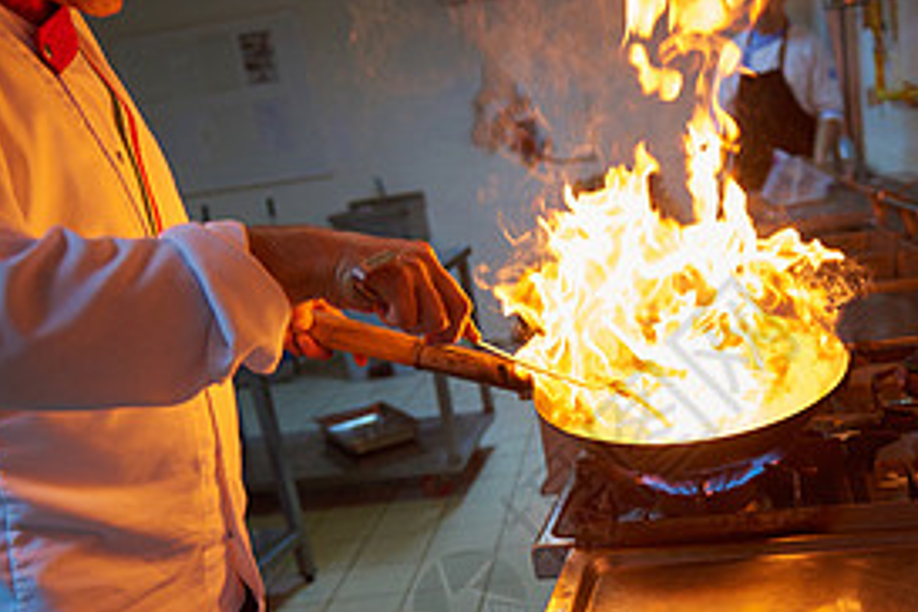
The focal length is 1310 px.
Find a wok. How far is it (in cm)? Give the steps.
Location: (603, 448)
Edge pixels: (314, 334), (771, 455)
Size in pixels = sqrt((771 - 314)^2 + (455 - 334)^2) = 473 px
Actual size ≈ 42.6 cm
Distance from the camera = focal length * actual size / size in pixels = 1310 * 42.6 / 473 = 118.0 cm
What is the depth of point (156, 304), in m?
0.900
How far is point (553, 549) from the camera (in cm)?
123.9
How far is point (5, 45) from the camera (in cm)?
105.9
